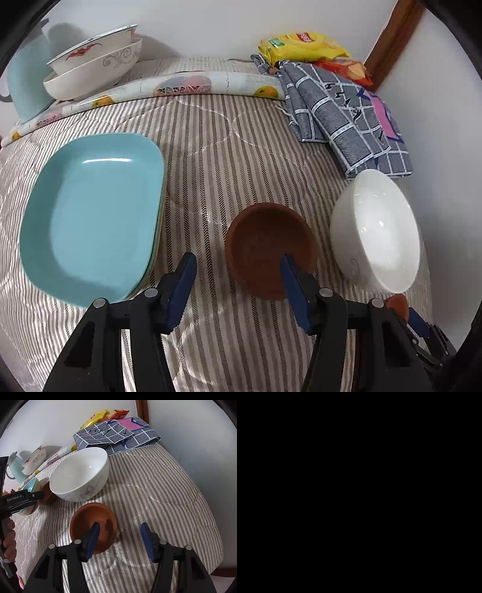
Q: What distance separates the white bowl near (377, 229) from the camera?
A: I'd estimate 16.3 centimeters.
Q: Is the folded checked cloth near (343, 112) nearer to the point the photo was taken from than the rolled floral mat near (187, 86)?
A: Yes.
Q: Tell me the distance from the viewpoint to the brown bowl near (268, 241).
A: The camera is 14.0 centimeters from the brown bowl near (268, 241).
Q: how far away is the brown bowl near (268, 241) from the folded checked cloth near (343, 112)
A: 17.9 centimeters or so.
Q: Need the closer of the spot at pixel (103, 106) and the spot at pixel (90, 139) to the camera.
A: The spot at pixel (90, 139) is closer to the camera.
Q: How far off is the rolled floral mat near (187, 86) from the white bowl near (377, 229)?
A: Roughly 29.5 centimeters.
